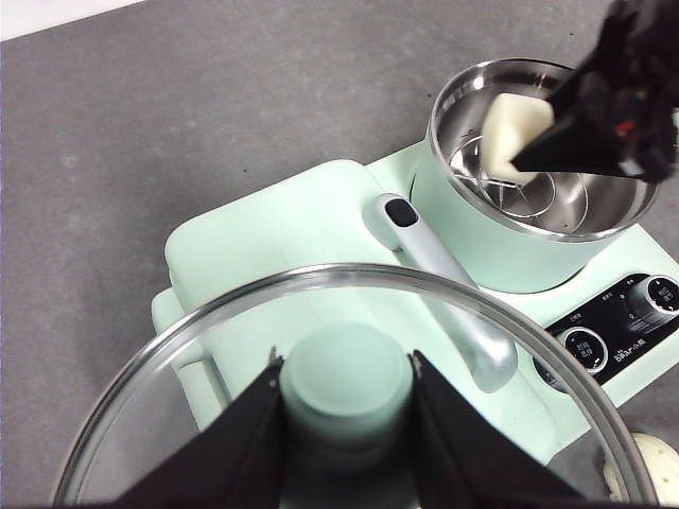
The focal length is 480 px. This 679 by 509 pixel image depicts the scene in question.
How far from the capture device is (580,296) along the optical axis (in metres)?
0.37

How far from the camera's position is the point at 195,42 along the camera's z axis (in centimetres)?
55.4

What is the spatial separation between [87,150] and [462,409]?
48.7cm

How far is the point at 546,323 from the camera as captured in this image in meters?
0.36

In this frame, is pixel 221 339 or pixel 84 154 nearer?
pixel 221 339

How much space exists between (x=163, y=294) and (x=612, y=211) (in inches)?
12.60

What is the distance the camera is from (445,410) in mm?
89

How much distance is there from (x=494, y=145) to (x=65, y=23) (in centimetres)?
51.6

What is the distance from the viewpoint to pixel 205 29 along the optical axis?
1.857 ft

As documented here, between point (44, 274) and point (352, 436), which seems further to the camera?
point (44, 274)

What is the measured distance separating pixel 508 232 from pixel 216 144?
1.021 ft

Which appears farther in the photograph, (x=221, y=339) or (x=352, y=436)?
(x=221, y=339)

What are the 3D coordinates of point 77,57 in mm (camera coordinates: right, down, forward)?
(-294, -216, 529)

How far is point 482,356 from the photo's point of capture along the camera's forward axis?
0.28 m

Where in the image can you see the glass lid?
(213, 351)

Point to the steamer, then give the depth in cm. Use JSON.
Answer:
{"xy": [499, 256], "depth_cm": 32.6}

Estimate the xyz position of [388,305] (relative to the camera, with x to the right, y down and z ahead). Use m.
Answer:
(0.027, 0.034, 0.317)

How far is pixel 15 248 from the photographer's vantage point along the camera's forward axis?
41.6 centimetres

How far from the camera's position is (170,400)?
1.037 ft
